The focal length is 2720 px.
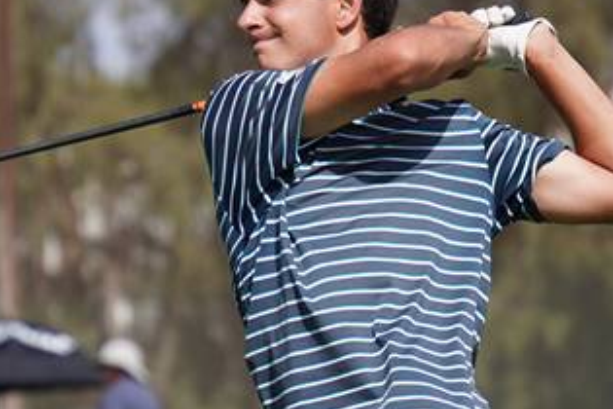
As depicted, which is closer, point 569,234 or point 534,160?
point 534,160

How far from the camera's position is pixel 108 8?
28.0 m

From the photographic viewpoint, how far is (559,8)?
83.0 feet

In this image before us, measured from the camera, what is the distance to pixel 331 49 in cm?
451

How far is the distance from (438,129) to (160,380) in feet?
74.4

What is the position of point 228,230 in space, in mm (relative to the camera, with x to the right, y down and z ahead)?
(-126, 43, 4413)

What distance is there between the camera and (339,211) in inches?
167

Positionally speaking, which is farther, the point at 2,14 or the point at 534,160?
the point at 2,14

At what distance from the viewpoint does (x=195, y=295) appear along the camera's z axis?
26864mm

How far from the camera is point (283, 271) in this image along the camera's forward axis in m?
4.25

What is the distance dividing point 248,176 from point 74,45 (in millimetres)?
23284

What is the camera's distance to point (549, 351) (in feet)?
82.5

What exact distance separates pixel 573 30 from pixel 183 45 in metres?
4.37

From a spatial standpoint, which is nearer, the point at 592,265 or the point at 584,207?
the point at 584,207

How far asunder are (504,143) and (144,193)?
2287cm

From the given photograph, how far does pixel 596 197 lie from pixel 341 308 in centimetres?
48

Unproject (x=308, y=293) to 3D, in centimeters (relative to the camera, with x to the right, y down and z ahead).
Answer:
(0, 14, 420)

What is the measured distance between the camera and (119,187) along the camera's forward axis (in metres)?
27.2

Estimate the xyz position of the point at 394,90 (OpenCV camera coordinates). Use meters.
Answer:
(0.13, -0.17, 4.17)

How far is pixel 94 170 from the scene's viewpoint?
27149 mm

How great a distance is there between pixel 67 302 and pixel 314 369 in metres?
23.0
